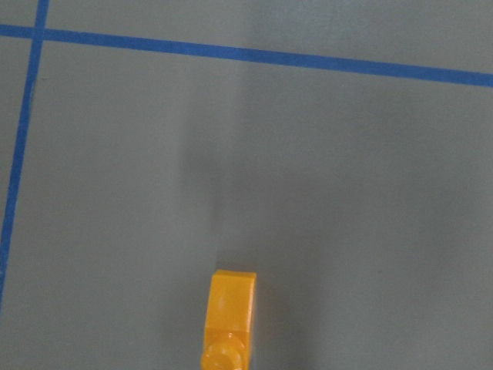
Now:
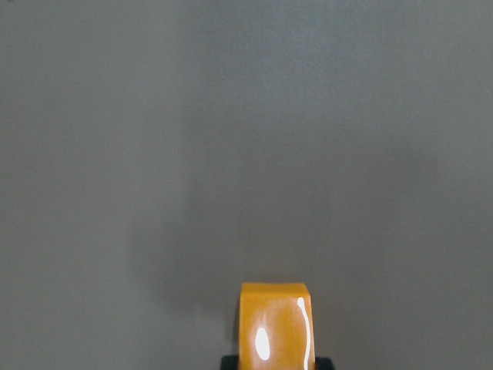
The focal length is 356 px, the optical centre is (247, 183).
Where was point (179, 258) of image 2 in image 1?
[159, 248]
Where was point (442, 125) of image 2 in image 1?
[324, 163]
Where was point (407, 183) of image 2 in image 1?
[302, 200]
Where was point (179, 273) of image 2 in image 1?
[159, 257]
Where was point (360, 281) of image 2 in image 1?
[272, 263]
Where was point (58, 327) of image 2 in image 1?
[86, 290]
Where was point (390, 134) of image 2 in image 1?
[291, 169]
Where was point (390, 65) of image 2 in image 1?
[291, 125]
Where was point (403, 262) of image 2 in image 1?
[299, 251]
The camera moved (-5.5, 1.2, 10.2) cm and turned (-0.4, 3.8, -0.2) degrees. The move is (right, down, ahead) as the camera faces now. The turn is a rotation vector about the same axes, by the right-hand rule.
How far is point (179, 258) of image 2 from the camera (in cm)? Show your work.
Match in image 1: (159, 248)
Lens distortion: small
Without the rotation = (159, 248) rotated by (0.4, -3.8, 0.2) degrees = (133, 246)
Parallax in x = 133 - 179 = -46 px
Pixels from centre = 133 - 247 = -114 px
Depth = (focal length * move right - pixels from centre * move ahead) / parallax = (356 * (-5.5) - (-114) * 10.2) / (-46) = (-1958 - (-1162.8)) / (-46) = -795.2 / (-46) = 17.3 cm
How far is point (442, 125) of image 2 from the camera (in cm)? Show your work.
Match in image 1: (324, 163)
Lens distortion: small
Without the rotation = (324, 163) rotated by (0.4, -3.8, 0.2) degrees = (300, 161)
Parallax in x = 300 - 442 = -142 px
Pixels from centre = 300 - 247 = 53 px
Depth = (focal length * move right - pixels from centre * move ahead) / parallax = (356 * (-5.5) - 53 * 10.2) / (-142) = (-1958 - 540.6) / (-142) = -2498.6 / (-142) = 17.6 cm
